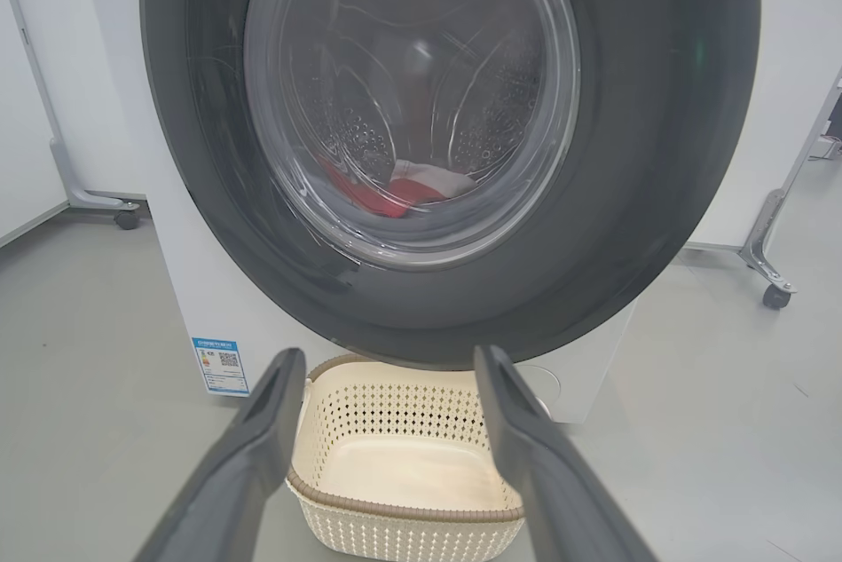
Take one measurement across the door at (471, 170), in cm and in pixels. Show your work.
True size ~ 46.8 cm
Edges: (177, 170), (725, 170)
Size in pixels = 725 - 177 = 548 px
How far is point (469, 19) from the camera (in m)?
0.404
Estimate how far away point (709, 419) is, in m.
0.700
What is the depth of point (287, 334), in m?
0.593
